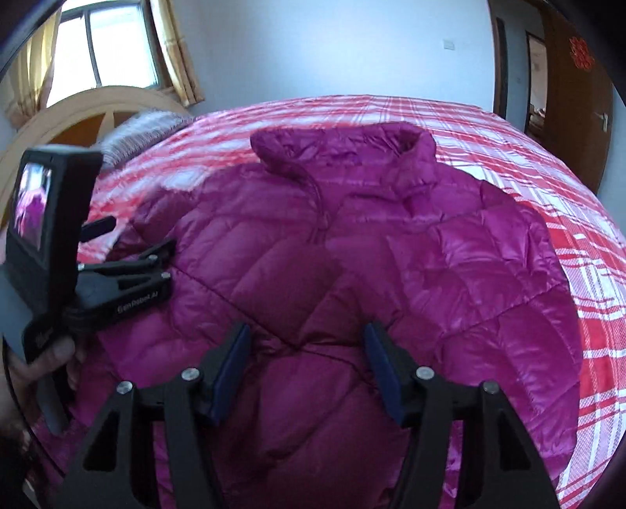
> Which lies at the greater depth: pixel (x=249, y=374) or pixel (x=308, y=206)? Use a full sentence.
Of pixel (x=249, y=374) and pixel (x=308, y=206), the one sitting further away is pixel (x=308, y=206).
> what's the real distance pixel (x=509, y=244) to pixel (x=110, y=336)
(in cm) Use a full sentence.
In the real scene, pixel (x=509, y=244) and pixel (x=110, y=336) are separated by 28.9 cm, point to point.
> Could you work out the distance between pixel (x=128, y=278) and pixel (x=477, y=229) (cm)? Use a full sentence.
The actual distance between pixel (x=128, y=278) and pixel (x=477, y=229) is close to 25.2 cm.
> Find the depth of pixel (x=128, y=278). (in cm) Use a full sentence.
The distance between the lens and pixel (x=128, y=278) is 12.7 cm.
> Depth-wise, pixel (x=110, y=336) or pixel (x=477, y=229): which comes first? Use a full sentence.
Measured from the camera, the closer of pixel (x=110, y=336) and pixel (x=477, y=229) is pixel (x=110, y=336).
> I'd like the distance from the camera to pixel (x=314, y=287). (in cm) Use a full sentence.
In camera coordinates, pixel (x=314, y=287) has a depth of 13.4 cm.
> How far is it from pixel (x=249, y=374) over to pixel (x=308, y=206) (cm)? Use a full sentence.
As the crow flies, pixel (x=249, y=374) to pixel (x=308, y=206) is 15.2 cm.
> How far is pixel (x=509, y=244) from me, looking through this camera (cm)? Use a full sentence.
From the viewpoint of this photo, pixel (x=509, y=244) is 13.0 cm away.
